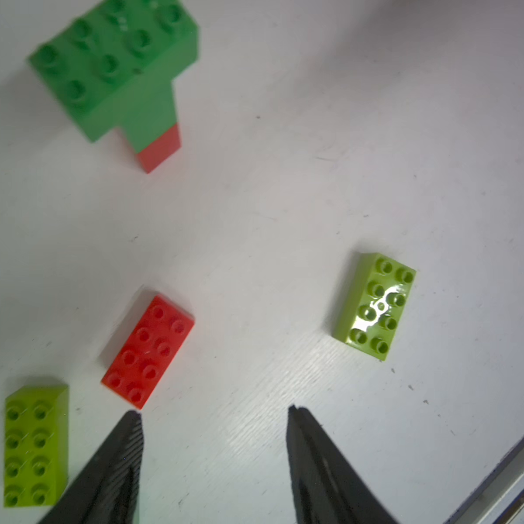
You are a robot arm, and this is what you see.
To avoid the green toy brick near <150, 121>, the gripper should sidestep right.
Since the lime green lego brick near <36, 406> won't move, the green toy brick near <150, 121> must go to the left in the image to meet it.
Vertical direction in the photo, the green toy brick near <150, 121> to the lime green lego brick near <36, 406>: down.
